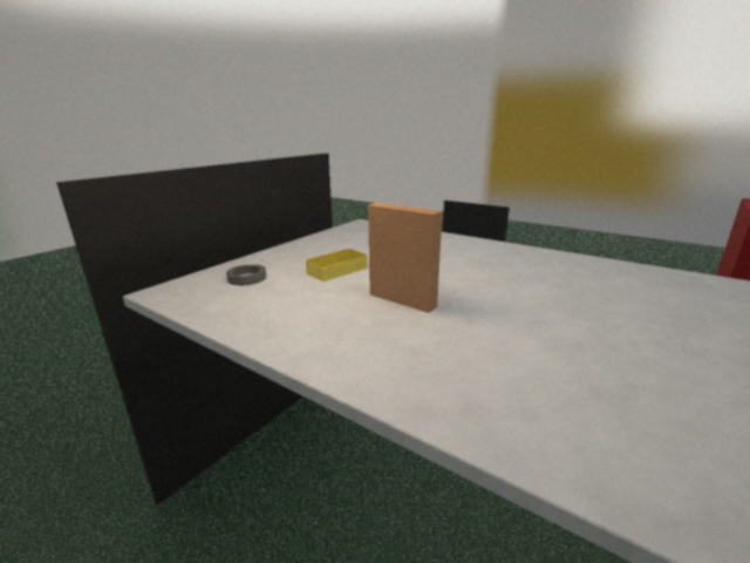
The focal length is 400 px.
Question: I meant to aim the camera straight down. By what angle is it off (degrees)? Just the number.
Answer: 68

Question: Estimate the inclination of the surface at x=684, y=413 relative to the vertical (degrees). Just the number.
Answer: 90

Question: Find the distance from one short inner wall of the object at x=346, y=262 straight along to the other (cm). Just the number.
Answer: 16.4

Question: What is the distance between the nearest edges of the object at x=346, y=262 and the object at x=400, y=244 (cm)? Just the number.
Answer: 14.6

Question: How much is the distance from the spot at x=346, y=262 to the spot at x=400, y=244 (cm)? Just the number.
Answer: 26.9

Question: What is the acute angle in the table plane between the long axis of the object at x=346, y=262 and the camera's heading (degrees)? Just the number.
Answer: 48

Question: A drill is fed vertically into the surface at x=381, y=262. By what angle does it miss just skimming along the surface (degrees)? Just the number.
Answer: 0

